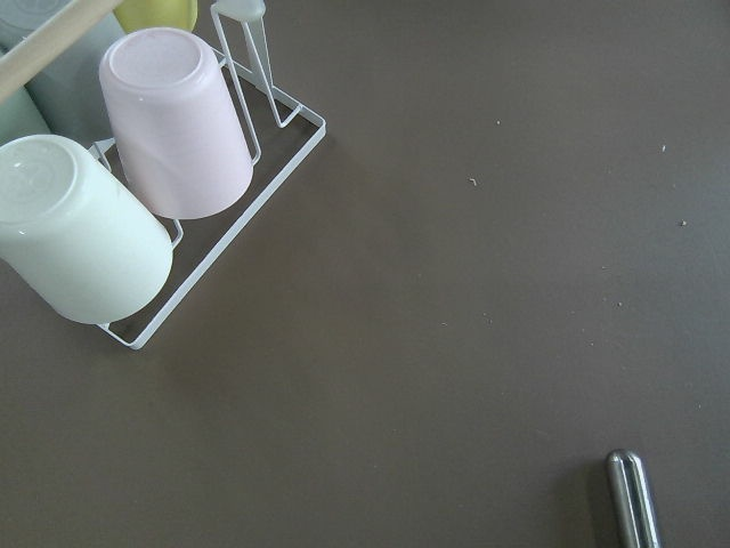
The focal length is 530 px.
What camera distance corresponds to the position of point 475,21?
0.495 metres

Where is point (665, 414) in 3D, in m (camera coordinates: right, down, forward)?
(0.219, 0.101, 0.386)

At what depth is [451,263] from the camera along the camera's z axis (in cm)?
41.3

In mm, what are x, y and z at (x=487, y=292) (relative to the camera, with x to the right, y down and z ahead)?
(94, 12, 407)

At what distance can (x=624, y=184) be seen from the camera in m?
0.448

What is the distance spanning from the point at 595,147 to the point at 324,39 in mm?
257

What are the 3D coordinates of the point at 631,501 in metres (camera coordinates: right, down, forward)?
(0.175, 0.148, 0.349)

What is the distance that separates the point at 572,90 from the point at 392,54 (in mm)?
164

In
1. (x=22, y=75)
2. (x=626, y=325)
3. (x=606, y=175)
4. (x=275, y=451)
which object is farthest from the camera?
(x=606, y=175)

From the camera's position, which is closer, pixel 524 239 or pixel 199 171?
pixel 199 171

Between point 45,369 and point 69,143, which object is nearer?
point 69,143

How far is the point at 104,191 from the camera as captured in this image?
0.815 feet

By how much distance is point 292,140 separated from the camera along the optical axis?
43.7 cm

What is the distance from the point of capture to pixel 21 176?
0.236 meters

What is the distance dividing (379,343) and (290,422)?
0.276ft

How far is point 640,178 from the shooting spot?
0.451 metres

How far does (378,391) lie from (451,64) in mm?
297

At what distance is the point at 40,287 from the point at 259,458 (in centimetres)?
17.5

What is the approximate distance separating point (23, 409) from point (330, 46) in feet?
1.229

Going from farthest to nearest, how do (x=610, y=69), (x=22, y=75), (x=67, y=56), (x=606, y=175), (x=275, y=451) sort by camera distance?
(x=610, y=69) → (x=606, y=175) → (x=275, y=451) → (x=67, y=56) → (x=22, y=75)

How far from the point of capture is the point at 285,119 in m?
0.436

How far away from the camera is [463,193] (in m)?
0.434

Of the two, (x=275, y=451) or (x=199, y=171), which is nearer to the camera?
(x=199, y=171)
